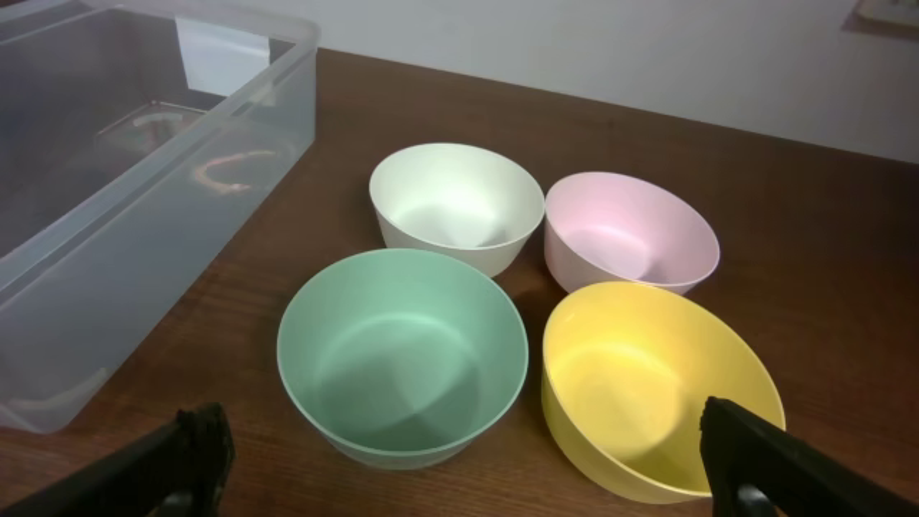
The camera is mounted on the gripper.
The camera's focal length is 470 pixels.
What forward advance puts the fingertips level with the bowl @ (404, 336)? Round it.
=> approximately 0.16 m
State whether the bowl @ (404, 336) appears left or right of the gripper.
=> left
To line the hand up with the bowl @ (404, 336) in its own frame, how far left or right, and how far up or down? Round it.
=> left 0.03 m, then down 0.09 m
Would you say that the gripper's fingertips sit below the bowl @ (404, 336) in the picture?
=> yes
